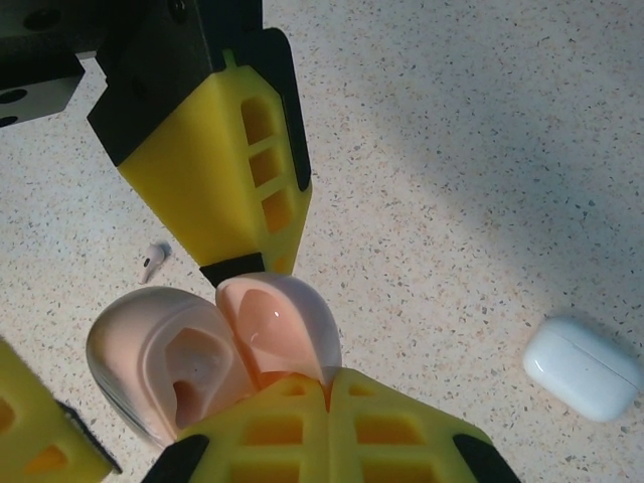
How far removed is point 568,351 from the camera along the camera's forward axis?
0.758 ft

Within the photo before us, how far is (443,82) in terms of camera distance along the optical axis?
12.35 inches

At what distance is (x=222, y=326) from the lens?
0.078 metres

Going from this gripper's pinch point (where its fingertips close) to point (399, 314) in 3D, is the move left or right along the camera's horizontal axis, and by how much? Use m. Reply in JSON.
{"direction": "right", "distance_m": 0.052}

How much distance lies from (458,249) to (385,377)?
0.337 feet

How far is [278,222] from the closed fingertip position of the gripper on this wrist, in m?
0.043

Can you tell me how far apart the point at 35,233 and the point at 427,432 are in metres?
0.399

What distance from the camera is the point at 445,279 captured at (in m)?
0.275

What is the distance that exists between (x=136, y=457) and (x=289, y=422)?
276mm

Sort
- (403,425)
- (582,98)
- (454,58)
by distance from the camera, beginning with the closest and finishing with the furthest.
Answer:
1. (403,425)
2. (582,98)
3. (454,58)

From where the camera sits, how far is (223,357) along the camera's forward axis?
8.0cm

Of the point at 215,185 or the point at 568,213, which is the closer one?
the point at 215,185

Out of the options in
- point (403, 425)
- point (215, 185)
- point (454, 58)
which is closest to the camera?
point (403, 425)

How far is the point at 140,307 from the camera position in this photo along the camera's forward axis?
0.073m

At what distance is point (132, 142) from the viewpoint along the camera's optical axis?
10.6cm

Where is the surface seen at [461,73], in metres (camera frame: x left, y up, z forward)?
(-0.110, 0.137, 0.313)

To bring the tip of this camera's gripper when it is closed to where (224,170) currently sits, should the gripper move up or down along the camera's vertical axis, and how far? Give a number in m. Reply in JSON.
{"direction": "up", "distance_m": 0.051}

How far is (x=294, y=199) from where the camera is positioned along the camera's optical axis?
0.342 feet

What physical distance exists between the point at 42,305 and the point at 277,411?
0.345 metres

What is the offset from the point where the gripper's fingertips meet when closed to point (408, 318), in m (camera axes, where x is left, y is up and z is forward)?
(-0.057, -0.016, 0.180)

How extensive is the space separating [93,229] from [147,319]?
31.9cm

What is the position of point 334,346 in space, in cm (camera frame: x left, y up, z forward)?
(-0.2, -2.1, 8.3)

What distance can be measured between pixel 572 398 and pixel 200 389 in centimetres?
23.5

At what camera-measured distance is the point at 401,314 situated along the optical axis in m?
0.274

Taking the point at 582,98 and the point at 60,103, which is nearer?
the point at 60,103

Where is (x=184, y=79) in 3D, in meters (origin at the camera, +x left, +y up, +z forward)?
(0.030, 0.035, 0.084)
